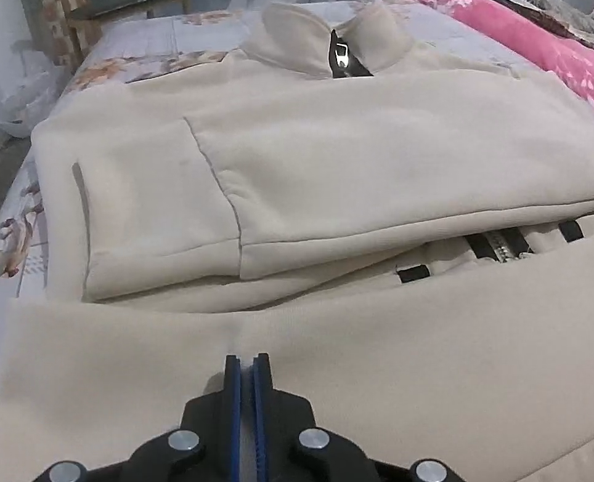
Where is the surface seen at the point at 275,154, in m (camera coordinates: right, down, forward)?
(-0.010, -0.045, 0.193)

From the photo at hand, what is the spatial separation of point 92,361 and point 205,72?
0.826 feet

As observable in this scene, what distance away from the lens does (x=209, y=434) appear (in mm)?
80

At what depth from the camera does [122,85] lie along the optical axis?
10.13 inches

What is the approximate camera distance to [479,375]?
0.13m

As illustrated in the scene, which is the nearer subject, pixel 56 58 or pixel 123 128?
pixel 123 128

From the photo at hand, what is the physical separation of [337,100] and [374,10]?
0.16m

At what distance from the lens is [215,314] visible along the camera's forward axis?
5.35 inches

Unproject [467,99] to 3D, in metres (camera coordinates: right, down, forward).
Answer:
(0.139, -0.114, 0.266)

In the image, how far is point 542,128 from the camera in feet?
0.80

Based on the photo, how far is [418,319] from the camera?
0.14m

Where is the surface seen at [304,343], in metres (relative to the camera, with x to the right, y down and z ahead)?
(0.003, 0.037, 0.134)

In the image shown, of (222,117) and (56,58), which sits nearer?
(222,117)

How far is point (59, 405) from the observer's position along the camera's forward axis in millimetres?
100

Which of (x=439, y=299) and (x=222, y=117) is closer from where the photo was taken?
(x=439, y=299)

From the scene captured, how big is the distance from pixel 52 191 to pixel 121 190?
4.5cm

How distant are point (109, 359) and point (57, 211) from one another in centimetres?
9.3

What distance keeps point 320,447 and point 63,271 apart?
126 millimetres

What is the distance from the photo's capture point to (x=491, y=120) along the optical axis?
245 mm

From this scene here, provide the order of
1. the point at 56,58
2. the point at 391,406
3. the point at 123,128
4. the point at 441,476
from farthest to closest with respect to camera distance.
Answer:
the point at 56,58 → the point at 123,128 → the point at 391,406 → the point at 441,476

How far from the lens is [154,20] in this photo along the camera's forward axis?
20.58 inches

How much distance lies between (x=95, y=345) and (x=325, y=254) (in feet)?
0.31

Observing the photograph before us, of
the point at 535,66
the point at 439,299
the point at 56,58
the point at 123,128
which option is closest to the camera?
the point at 439,299
